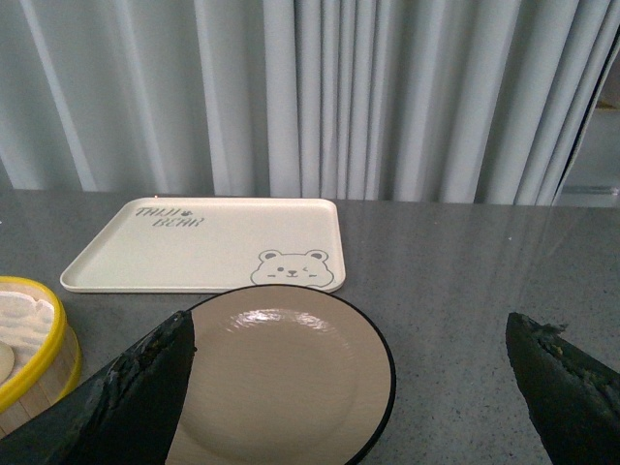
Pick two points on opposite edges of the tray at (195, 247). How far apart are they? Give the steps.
Real size ≈ 37.9 cm
Opposite edges: (88, 245), (341, 245)
Size in the image = 341 - 88 = 253 px
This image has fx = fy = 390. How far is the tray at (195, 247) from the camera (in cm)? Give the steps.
Distance from the camera = focal length × real size / size in the image = 390 × 37.9 / 253 = 58.4 cm
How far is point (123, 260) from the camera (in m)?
0.556
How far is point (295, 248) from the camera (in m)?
0.587
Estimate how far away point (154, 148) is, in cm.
69.9
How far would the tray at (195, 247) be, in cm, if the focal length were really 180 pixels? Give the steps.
Distance from the camera = focal length × real size / size in the image = 180 × 37.9 / 253 = 27.0 cm
